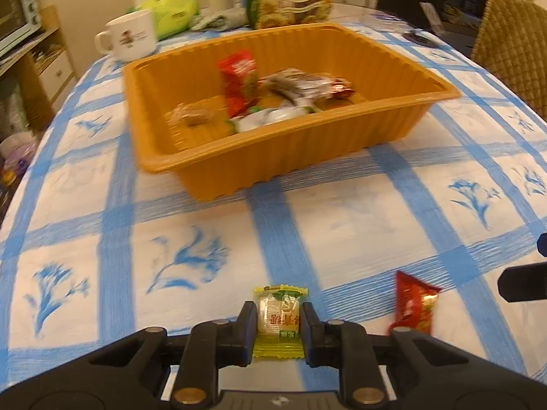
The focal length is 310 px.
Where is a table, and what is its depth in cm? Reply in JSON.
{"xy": [369, 204], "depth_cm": 22.5}
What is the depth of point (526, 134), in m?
0.314
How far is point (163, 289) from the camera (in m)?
0.184
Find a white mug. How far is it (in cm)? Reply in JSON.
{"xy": [130, 35], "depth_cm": 38.4}
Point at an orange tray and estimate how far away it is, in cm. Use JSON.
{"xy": [287, 168], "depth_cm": 23.5}
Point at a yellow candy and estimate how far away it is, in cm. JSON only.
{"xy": [278, 321], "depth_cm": 14.4}
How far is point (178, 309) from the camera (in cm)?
17.6
